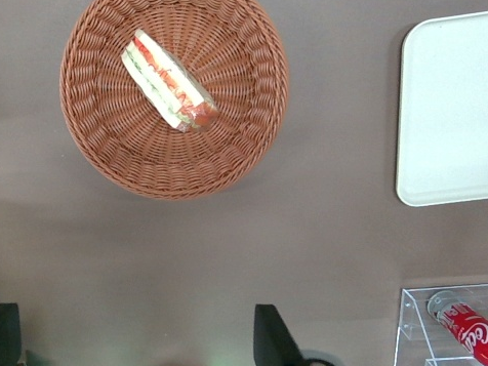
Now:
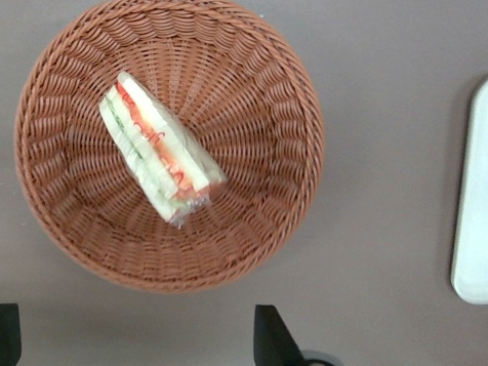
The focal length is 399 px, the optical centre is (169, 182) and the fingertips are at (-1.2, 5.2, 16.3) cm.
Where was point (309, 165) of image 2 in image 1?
[278, 95]
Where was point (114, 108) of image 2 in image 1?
[133, 56]
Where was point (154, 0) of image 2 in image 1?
out of view
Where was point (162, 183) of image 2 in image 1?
[170, 102]
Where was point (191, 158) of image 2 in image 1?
[191, 85]
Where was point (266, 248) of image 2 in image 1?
[249, 161]
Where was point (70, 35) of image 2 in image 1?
[100, 2]
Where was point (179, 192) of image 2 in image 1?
[182, 107]
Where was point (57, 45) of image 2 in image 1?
[92, 10]
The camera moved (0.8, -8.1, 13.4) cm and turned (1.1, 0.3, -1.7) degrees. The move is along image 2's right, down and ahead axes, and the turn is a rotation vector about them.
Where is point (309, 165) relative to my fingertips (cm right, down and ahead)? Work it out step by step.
In image 1: (278, 95)
Lens distortion: small
Corrected for the turn = (278, 95) rotated by (-1.1, -0.3, 1.7) degrees = (278, 106)
Shift in y = 106 - 165 = -59 px
Pixels from centre = 106 - 182 = -76 px
Depth = (focal length · move down - pixels from centre · move ahead) / shift = (399 · (-8.1) - (-76) · 13.4) / (-59) = (-3231.9 - (-1018.4)) / (-59) = -2213.5 / (-59) = 37.5 cm
Right of the camera = (x - centre x) · depth / focal length = (309 - 169) · 37.5 / 399 = 13.2 cm
Down from the camera = (y - centre y) · depth / focal length = (165 - 182) · 37.5 / 399 = -1.6 cm
Offset = (right, down, depth) - fingertips = (13.2, -1.6, 37.5) - (-1.2, 5.2, 16.3) = (14.4, -6.8, 21.2) cm
Between the fingers? no
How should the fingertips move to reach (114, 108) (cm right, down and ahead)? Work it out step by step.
In image 1: (133, 56)
Lens distortion: small
Corrected for the turn = (133, 56) rotated by (-1.1, -0.3, 1.7) degrees = (135, 63)
Shift in y = 63 - 108 = -45 px
Pixels from centre = 63 - 182 = -119 px
Depth = (focal length · move down - pixels from centre · move ahead) / shift = (399 · (-8.1) - (-119) · 13.4) / (-45) = (-3231.9 - (-1594.6)) / (-45) = -1637.3 / (-45) = 36.4 cm
Right of the camera = (x - centre x) · depth / focal length = (114 - 169) · 36.4 / 399 = -5.0 cm
Down from the camera = (y - centre y) · depth / focal length = (108 - 182) · 36.4 / 399 = -6.8 cm
Offset = (right, down, depth) - fingertips = (-5.0, -6.8, 36.4) - (-1.2, 5.2, 16.3) = (-3.8, -12.0, 20.1) cm
Between the fingers? no
